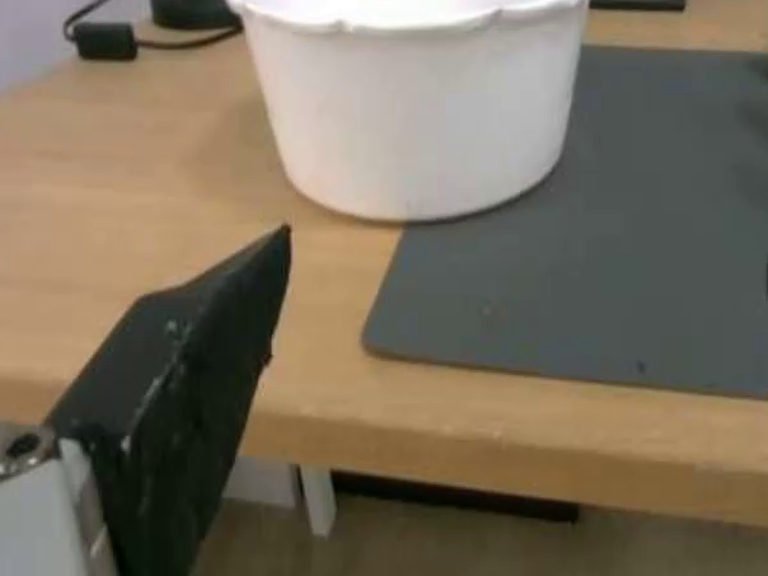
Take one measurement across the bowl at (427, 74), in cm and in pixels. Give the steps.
Real span ≈ 18.4 cm
Edges: (262, 94), (579, 56)
Span in the image = √((579 − 262)² + (94 − 56)²) = 319 px
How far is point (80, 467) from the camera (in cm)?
7.2
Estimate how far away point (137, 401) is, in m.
0.08
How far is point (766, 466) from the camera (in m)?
0.23
